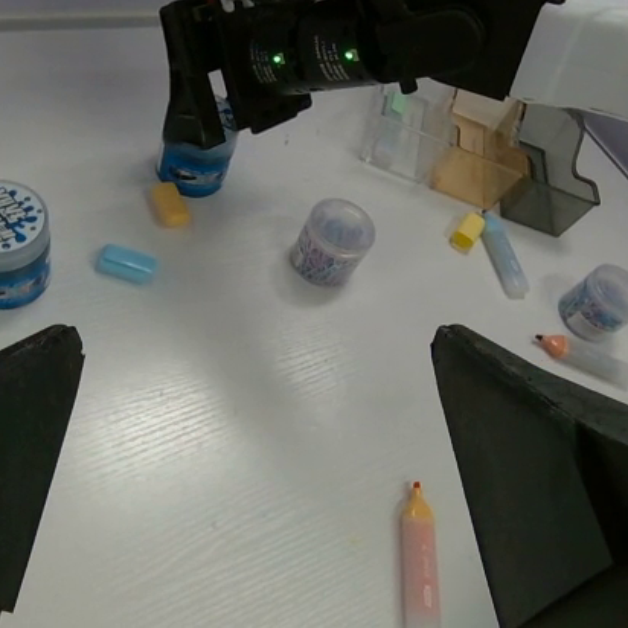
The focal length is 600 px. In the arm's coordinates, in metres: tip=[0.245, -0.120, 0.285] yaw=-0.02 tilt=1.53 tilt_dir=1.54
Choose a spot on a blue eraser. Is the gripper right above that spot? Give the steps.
Blue eraser: pixel (124, 262)
Going straight down, the gripper lands at: (144, 556)
Error right in the picture ≈ -0.044 m
Error up in the picture ≈ 0.201 m
Picture right, in the arm's axes = (cos(yaw), sin(yaw)) = (cos(-0.02), sin(-0.02)) = (1.000, -0.020)
Picture up, in the arm's axes = (-sin(yaw), cos(yaw)) = (0.020, 1.000)
Move = error right × picture right + error up × picture up = -0.044 × (1.000, -0.020) + 0.201 × (0.020, 1.000) = (-0.040, 0.202) m
Goal = tip + move = (0.245, -0.120) + (-0.040, 0.202) = (0.205, 0.082) m
Length of the move = √((-0.040)² + 0.202²) = 0.206 m
Lined up (within 0.02 m)? 0.206 ≥ 0.02, so no
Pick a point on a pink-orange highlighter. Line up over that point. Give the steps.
Pink-orange highlighter: pixel (421, 596)
Going straight down, the gripper lands at: (144, 556)
Error right in the picture ≈ 0.180 m
Error up in the picture ≈ -0.016 m
Picture right, in the arm's axes = (cos(yaw), sin(yaw)) = (cos(-0.02), sin(-0.02)) = (1.000, -0.020)
Picture up, in the arm's axes = (-sin(yaw), cos(yaw)) = (0.020, 1.000)
Move = error right × picture right + error up × picture up = 0.180 × (1.000, -0.020) + (-0.016) × (0.020, 1.000) = (0.180, -0.020) m
Goal = tip + move = (0.245, -0.120) + (0.180, -0.020) = (0.425, -0.140) m
Length of the move = √(0.180² + (-0.020)²) = 0.181 m
Already lined up (within 0.02 m)? 0.181 ≥ 0.02, so no
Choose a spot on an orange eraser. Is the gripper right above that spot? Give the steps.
Orange eraser: pixel (171, 209)
Going straight down, the gripper lands at: (144, 556)
Error right in the picture ≈ -0.014 m (as if seen from straight overhead; perspective puts the point's pixel right of the landing spot)
Error up in the picture ≈ 0.262 m
Picture right, in the arm's axes = (cos(yaw), sin(yaw)) = (cos(-0.02), sin(-0.02)) = (1.000, -0.020)
Picture up, in the arm's axes = (-sin(yaw), cos(yaw)) = (0.020, 1.000)
Move = error right × picture right + error up × picture up = -0.014 × (1.000, -0.020) + 0.262 × (0.020, 1.000) = (-0.009, 0.262) m
Goal = tip + move = (0.245, -0.120) + (-0.009, 0.262) = (0.236, 0.142) m
Length of the move = √((-0.009)² + 0.262²) = 0.262 m
Lined up (within 0.02 m)? 0.262 ≥ 0.02, so no
